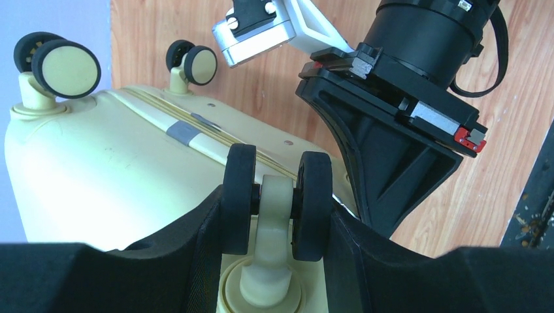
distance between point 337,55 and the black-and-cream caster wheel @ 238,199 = 8 cm
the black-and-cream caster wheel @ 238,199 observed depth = 11 cm
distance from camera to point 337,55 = 14 cm
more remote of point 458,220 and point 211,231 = Point 458,220
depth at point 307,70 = 18 cm
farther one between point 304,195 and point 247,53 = Point 247,53
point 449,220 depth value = 36 cm
